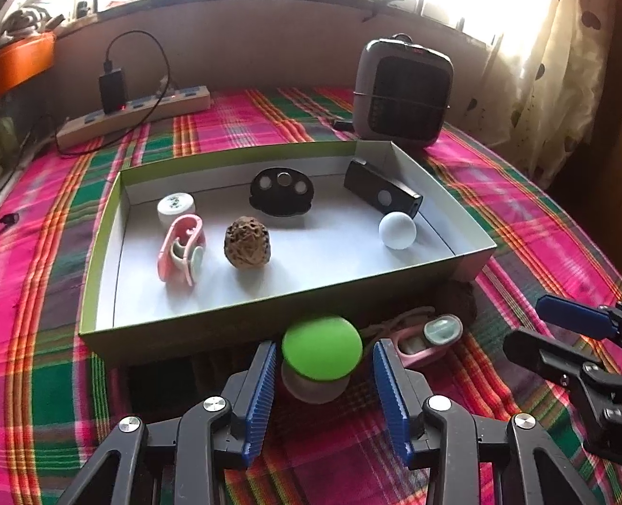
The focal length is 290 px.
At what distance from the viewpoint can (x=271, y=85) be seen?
531 mm

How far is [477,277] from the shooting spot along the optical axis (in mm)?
197

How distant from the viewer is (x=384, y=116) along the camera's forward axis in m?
0.311

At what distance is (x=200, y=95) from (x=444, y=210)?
376 millimetres

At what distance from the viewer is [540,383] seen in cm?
13.4

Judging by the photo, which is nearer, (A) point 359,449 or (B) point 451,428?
(B) point 451,428

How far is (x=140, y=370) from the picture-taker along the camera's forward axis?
0.125m

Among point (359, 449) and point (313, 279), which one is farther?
point (313, 279)

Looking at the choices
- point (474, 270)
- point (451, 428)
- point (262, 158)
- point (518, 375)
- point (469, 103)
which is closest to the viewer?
point (451, 428)

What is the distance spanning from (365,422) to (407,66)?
33.9cm

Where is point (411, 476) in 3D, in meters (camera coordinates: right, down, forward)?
(0.045, 0.102, 0.100)

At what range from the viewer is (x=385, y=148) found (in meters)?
0.262

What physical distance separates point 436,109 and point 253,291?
304 millimetres

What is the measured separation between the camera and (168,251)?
164mm

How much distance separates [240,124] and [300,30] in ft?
1.001

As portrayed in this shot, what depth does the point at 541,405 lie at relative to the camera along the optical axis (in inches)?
4.82

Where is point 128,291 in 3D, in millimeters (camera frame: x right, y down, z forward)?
(-112, 22, 154)
